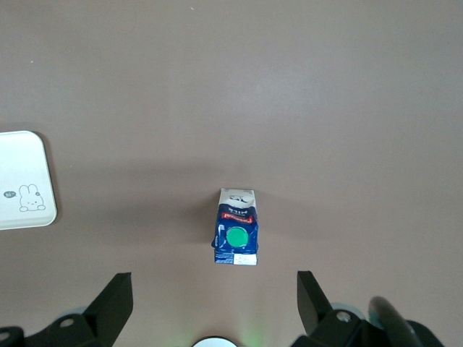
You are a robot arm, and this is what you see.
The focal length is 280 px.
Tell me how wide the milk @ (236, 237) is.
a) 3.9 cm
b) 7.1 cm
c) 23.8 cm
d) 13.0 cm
b
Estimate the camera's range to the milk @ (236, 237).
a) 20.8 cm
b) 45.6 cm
b
